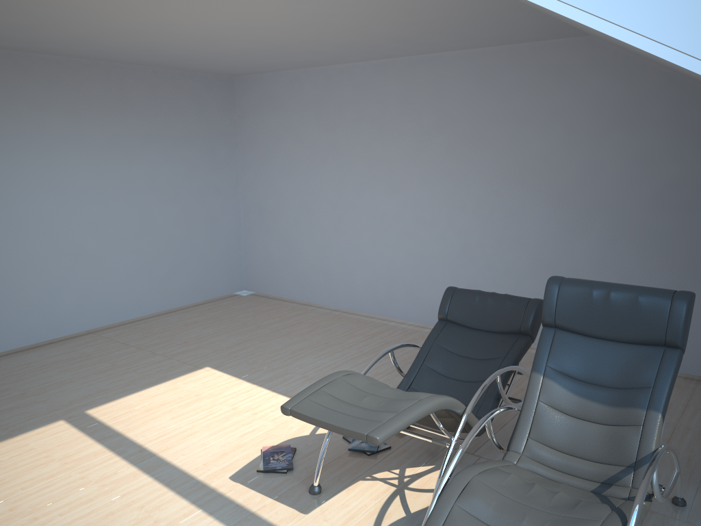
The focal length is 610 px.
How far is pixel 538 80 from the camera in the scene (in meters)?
5.64

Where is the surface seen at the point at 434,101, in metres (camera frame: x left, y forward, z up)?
(-0.87, 6.32, 1.69)

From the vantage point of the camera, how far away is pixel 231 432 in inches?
171

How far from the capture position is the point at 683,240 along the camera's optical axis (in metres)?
5.12

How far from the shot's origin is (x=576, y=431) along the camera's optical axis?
10.2ft

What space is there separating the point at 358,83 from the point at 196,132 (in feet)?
7.18

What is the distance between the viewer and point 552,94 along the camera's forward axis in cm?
559

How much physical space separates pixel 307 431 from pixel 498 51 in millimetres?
3957

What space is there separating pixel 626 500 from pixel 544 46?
13.7 ft

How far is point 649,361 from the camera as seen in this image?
3087 mm

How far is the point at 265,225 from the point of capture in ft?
26.6

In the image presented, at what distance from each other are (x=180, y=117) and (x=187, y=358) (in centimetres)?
313

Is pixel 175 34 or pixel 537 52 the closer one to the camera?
pixel 175 34

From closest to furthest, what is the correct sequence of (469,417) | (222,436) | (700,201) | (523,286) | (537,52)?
(469,417) < (222,436) < (700,201) < (537,52) < (523,286)

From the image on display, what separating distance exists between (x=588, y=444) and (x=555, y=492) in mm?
494

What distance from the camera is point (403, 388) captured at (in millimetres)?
4078

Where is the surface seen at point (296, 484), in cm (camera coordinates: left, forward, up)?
(33, 366, -134)

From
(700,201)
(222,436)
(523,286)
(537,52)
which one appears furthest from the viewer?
(523,286)

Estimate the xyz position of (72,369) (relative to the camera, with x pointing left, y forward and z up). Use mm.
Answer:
(2580, 5629, -987)

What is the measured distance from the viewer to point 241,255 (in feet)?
27.7

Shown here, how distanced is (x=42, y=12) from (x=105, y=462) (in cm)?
310

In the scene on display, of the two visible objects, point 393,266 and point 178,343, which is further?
point 393,266

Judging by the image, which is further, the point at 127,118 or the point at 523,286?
the point at 127,118
